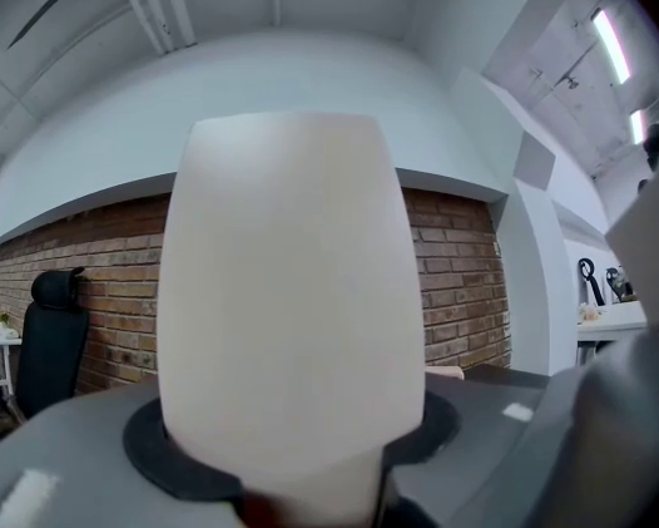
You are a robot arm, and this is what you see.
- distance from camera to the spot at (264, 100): 53.9 cm
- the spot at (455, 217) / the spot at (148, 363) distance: 124.5 cm
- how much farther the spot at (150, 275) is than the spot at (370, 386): 40.9 cm
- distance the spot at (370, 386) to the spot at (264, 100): 83.0 cm
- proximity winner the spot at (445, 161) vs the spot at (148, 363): The spot at (148, 363)
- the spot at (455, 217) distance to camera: 72.8 cm
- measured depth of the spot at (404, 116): 64.4 cm
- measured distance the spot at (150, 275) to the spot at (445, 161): 109.7 cm
